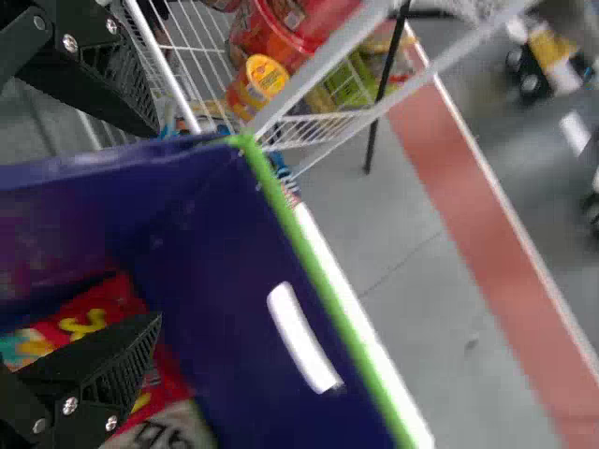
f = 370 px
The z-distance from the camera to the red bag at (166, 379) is 18.3 inches.
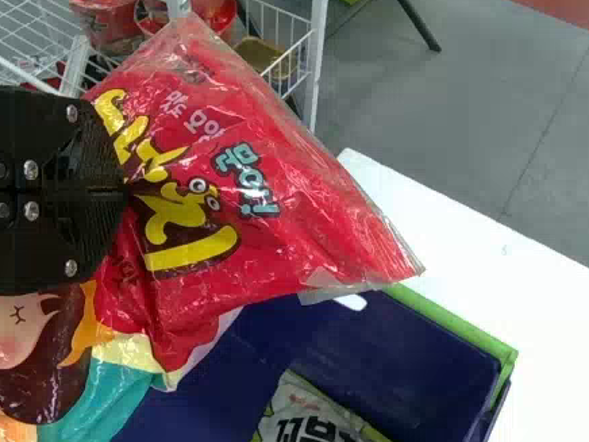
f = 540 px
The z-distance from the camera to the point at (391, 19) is 66.0 inches.
